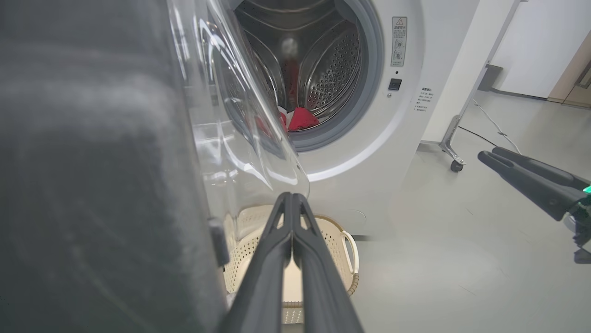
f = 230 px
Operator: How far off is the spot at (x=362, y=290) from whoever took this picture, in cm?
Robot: Approximately 54.7 centimetres.
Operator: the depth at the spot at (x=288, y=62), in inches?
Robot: Somewhere near 27.3 inches.
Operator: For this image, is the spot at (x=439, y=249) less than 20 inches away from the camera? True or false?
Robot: false
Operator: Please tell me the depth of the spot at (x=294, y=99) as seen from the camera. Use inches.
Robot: It's about 29.4 inches away.
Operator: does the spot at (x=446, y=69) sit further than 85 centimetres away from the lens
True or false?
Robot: false
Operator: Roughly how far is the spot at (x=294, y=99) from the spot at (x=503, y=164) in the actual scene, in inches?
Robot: Looks like 24.8 inches.
